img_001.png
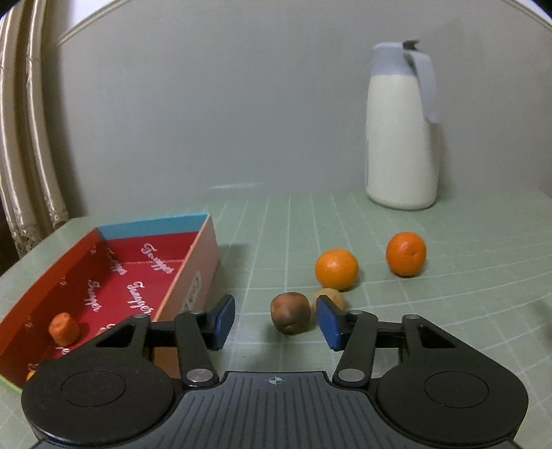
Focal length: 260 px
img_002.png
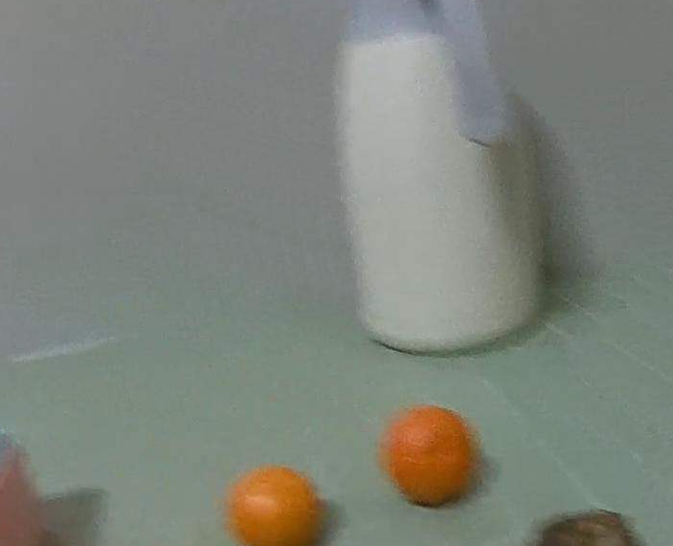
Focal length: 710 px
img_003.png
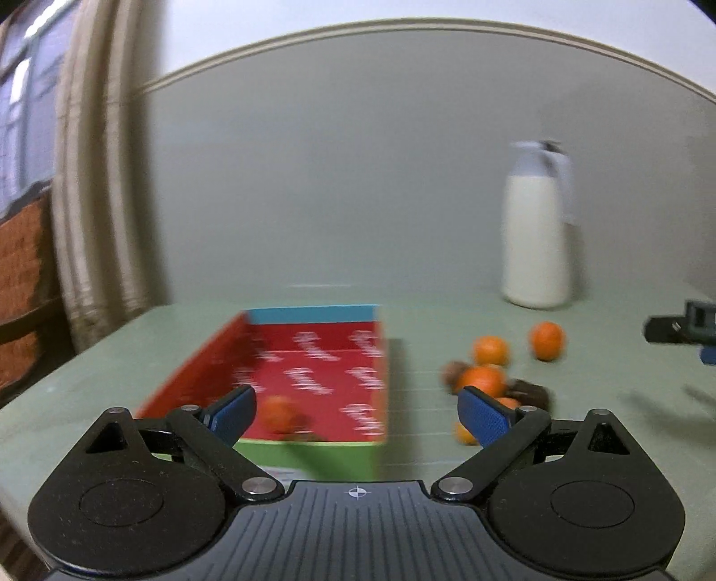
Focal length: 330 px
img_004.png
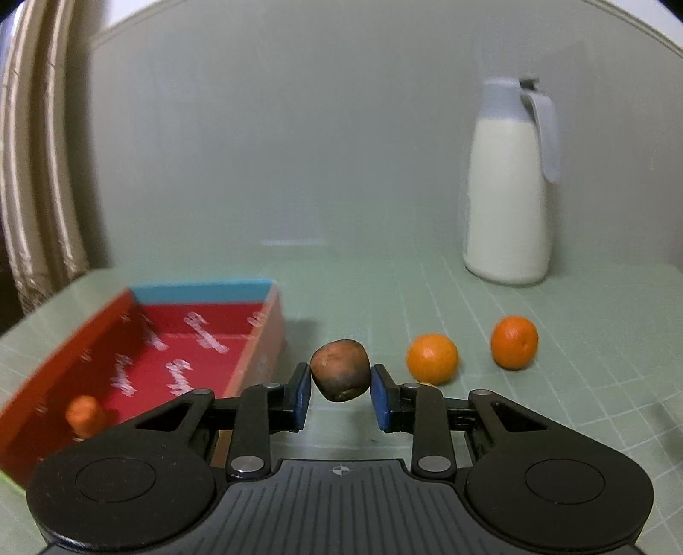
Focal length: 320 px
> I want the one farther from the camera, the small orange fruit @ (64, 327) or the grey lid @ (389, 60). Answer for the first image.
the grey lid
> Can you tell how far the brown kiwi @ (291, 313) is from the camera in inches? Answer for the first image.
approximately 7.1 in
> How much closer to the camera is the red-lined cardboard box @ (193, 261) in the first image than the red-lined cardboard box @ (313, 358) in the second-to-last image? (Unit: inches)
7.2 in
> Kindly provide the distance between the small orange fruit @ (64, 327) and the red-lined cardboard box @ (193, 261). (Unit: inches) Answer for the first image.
approximately 5.7 in
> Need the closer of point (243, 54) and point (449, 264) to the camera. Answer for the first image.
point (449, 264)
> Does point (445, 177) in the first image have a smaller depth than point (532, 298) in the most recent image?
no
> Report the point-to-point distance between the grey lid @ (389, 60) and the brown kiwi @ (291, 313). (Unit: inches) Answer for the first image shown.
approximately 14.2 in
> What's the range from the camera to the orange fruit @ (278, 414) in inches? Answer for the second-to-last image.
approximately 9.9 in
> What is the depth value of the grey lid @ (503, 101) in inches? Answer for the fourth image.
approximately 11.4 in
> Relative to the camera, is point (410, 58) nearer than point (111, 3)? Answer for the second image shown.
yes
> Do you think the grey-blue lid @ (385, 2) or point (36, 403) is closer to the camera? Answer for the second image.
the grey-blue lid @ (385, 2)
